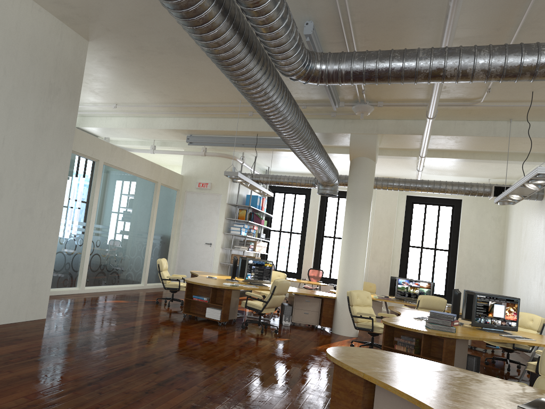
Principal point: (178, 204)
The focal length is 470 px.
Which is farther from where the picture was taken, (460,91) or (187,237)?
(187,237)

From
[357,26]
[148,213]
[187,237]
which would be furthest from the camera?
[187,237]

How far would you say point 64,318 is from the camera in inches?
295

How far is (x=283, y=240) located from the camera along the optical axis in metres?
22.8

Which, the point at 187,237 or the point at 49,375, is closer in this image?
the point at 49,375

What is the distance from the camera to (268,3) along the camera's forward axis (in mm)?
3768

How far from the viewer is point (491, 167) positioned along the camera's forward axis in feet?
40.3

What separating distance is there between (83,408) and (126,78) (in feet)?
22.0

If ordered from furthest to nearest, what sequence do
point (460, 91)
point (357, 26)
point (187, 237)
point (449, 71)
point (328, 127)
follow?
point (187, 237) → point (328, 127) → point (460, 91) → point (357, 26) → point (449, 71)

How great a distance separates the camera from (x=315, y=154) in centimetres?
897

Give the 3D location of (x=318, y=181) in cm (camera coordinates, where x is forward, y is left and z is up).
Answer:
(1199, -356, 57)

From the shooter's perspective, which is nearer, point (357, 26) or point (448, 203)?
point (357, 26)

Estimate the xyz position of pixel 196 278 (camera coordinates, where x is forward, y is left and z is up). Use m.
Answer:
(9.83, -0.38, -1.53)

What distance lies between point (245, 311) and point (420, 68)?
779 centimetres

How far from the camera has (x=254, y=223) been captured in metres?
14.9

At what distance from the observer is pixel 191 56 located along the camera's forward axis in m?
7.64

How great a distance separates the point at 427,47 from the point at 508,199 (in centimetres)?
345

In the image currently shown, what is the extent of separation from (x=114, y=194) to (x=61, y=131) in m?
4.45

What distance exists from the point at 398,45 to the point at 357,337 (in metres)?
5.88

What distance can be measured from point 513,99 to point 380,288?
889 cm

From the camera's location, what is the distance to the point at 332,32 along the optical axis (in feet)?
20.3

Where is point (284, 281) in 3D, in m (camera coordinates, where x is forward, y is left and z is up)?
(8.65, -1.95, -1.42)

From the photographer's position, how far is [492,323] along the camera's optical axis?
23.3 feet
